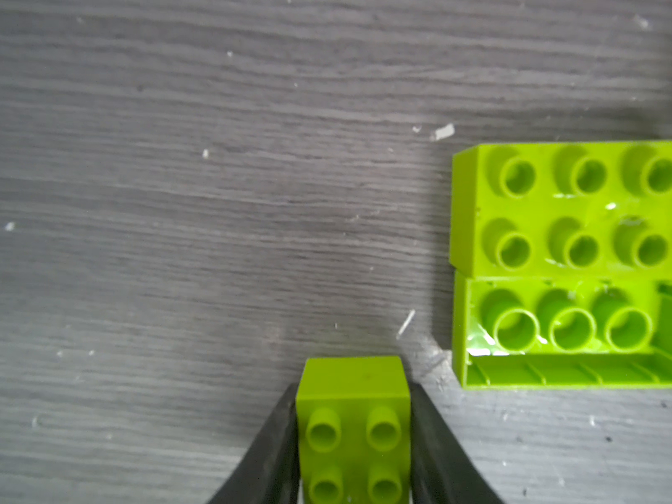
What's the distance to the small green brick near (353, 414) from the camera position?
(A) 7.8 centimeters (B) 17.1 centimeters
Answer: A
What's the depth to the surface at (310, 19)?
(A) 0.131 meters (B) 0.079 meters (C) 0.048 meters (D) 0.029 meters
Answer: B
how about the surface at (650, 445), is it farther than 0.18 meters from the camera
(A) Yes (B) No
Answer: B
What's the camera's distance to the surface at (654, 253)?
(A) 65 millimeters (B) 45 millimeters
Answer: A
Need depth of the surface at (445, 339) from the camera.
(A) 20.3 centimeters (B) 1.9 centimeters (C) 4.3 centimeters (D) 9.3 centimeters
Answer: D
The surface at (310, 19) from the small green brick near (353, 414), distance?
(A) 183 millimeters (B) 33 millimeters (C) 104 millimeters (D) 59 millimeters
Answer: C
